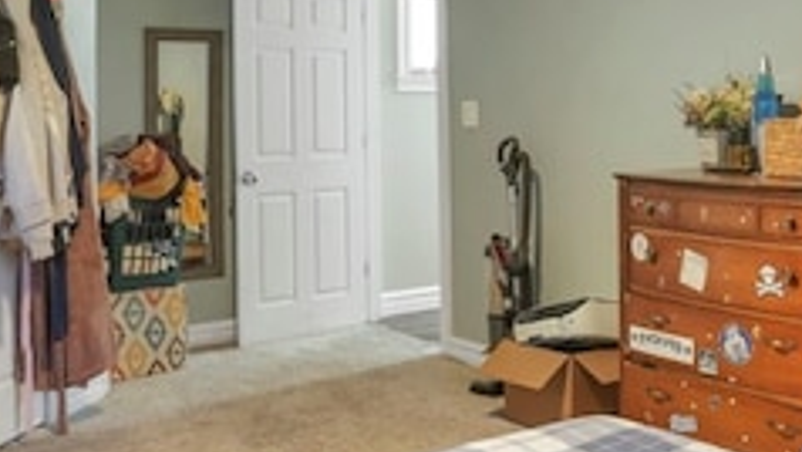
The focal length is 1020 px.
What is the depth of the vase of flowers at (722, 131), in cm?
348.6
